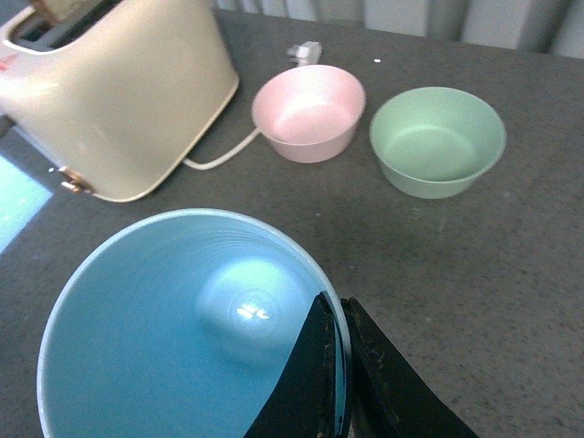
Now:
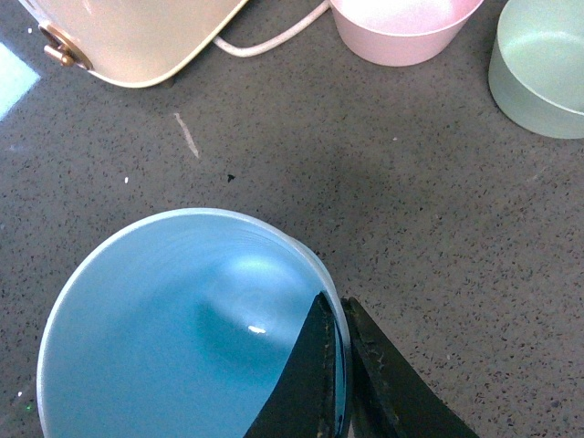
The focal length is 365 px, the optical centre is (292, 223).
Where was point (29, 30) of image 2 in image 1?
[49, 170]
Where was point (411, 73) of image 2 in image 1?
[326, 166]
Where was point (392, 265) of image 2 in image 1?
hidden
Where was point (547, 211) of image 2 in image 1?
[433, 252]
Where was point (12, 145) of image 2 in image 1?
[35, 255]
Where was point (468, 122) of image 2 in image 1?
[370, 195]
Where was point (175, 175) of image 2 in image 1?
hidden
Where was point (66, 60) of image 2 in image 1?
[76, 189]
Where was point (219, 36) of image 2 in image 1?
[187, 157]
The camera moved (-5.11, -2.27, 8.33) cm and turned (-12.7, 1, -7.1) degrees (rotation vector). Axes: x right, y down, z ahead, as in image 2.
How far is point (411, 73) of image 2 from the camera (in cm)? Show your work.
In image 1: (326, 166)
Lens distortion: small
Corrected for the turn = (326, 166) rotated by (12.7, -1, 7.1) degrees = (334, 84)
Parallax in x = 334 − 411 = -77 px
Pixels from centre = 334 − 292 = 42 px
Depth = (focal length × move right − pixels from centre × move ahead) ÷ parallax = (365 × (-5.11) − 42 × 8.33) ÷ (-77) = (-1865.15 − 349.86) ÷ (-77) = -2215.01 ÷ (-77) = 28.8 cm
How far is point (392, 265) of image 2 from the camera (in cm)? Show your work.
In image 1: hidden, so can't triangulate
Estimated depth ≈ 24.3 cm
